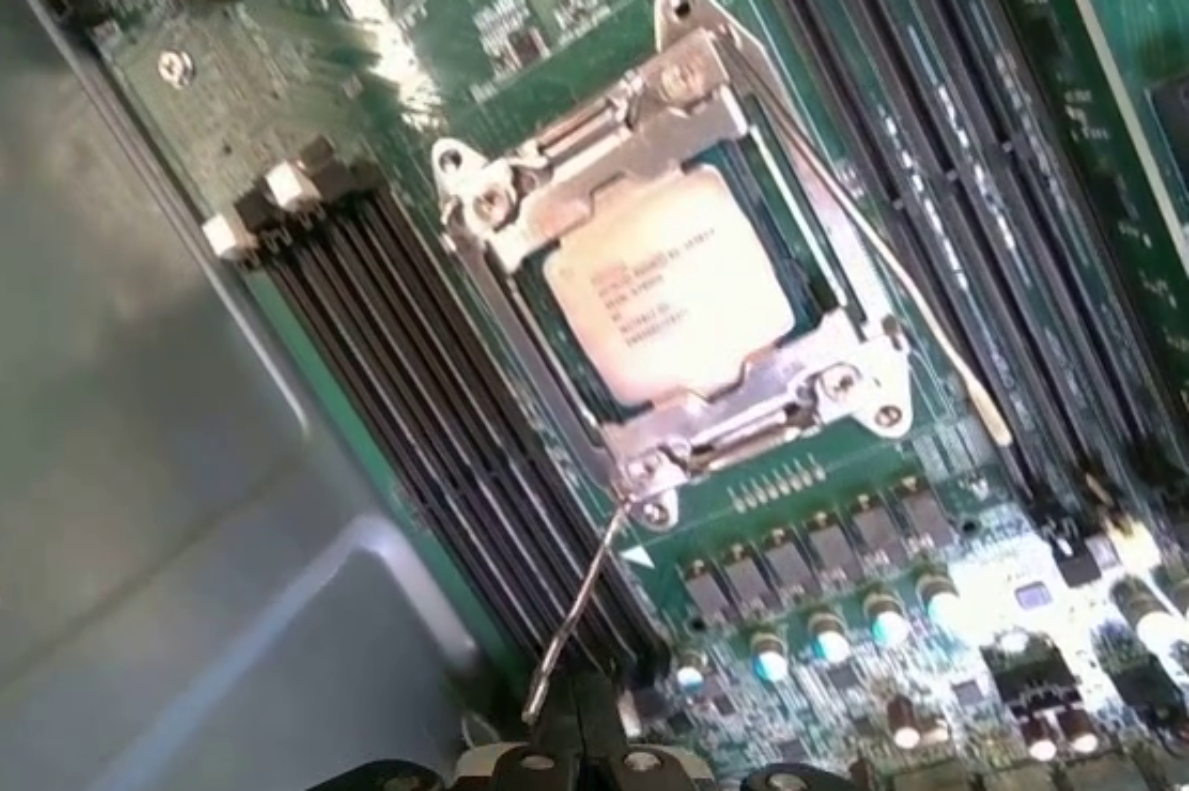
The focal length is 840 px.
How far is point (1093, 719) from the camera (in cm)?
18.9
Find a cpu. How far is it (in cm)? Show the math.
Location: (666, 304)
Edge pixels: (616, 201), (723, 384)
Size in the image = sqrt((723 - 616)^2 + (384 - 201)^2) = 212 px
True size ≈ 4.5 cm
Distance from the camera = focal length * true size / size in the image = 840 * 4.5 / 212 = 17.8 cm
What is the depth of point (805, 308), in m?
0.173
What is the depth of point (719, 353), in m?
0.178
